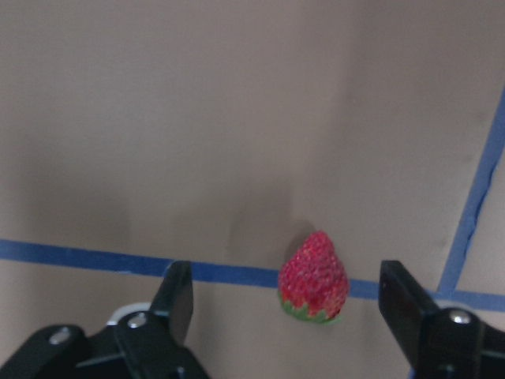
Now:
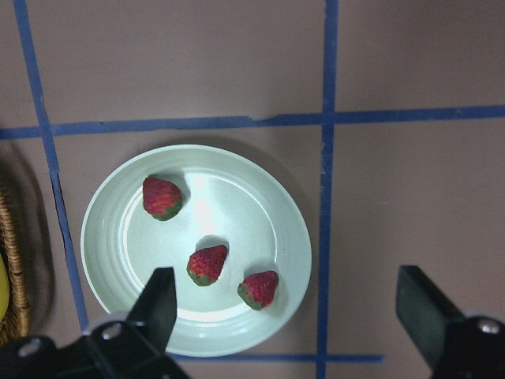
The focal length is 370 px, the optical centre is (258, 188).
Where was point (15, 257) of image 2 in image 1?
out of view
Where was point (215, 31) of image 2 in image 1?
out of view
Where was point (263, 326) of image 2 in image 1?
out of view
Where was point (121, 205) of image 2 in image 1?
out of view
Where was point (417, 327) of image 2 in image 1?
on the gripper
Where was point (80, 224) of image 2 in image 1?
out of view
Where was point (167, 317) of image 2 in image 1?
on the gripper
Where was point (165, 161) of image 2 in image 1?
out of view
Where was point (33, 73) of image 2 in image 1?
out of view
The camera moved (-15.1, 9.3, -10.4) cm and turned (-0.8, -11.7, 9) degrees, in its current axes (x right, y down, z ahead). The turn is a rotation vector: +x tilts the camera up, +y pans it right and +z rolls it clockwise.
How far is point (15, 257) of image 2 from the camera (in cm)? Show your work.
Same point in image 1: out of view, so can't triangulate
Estimated depth ≈ 31.2 cm
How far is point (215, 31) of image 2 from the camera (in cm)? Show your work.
Same point in image 1: out of view, so can't triangulate
Estimated depth ≈ 28.2 cm
